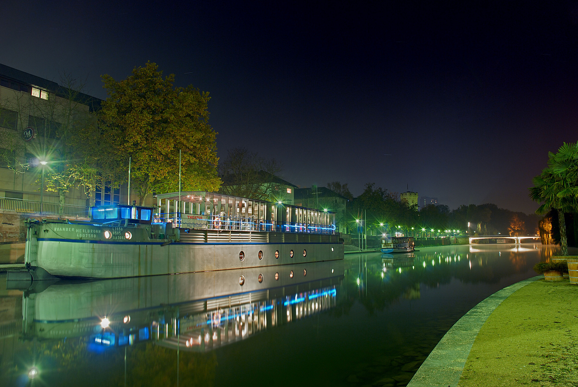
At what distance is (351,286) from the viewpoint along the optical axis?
1719cm

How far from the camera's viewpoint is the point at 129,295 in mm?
13875

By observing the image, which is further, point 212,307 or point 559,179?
point 559,179

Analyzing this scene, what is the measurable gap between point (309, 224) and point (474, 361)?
33016mm

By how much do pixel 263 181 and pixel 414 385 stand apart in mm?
48469

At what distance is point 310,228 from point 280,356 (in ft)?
104

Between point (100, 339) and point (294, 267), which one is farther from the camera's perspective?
point (294, 267)

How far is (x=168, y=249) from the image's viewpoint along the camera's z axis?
2170cm

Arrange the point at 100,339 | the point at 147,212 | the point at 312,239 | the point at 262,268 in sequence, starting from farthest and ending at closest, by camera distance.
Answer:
the point at 312,239, the point at 262,268, the point at 147,212, the point at 100,339

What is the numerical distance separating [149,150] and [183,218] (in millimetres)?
10336

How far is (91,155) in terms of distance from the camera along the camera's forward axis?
30.8m

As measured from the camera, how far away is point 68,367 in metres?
6.12

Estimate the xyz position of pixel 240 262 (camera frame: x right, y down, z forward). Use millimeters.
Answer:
(-3472, 4963, 26672)

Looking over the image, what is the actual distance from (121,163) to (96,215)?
405 inches

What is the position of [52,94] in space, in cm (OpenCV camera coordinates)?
(-2333, -981, 3638)

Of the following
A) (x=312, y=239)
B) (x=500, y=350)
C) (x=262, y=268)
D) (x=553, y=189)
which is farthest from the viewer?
(x=312, y=239)

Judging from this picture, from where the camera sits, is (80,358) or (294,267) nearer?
(80,358)

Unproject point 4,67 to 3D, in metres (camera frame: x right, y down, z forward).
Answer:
(-28.51, -12.64, 37.00)

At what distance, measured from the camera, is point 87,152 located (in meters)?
30.7

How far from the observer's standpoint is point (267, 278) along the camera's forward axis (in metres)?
20.3

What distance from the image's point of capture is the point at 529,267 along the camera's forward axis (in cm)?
2847

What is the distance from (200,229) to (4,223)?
60.8 ft

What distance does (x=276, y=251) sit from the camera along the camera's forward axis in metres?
30.6
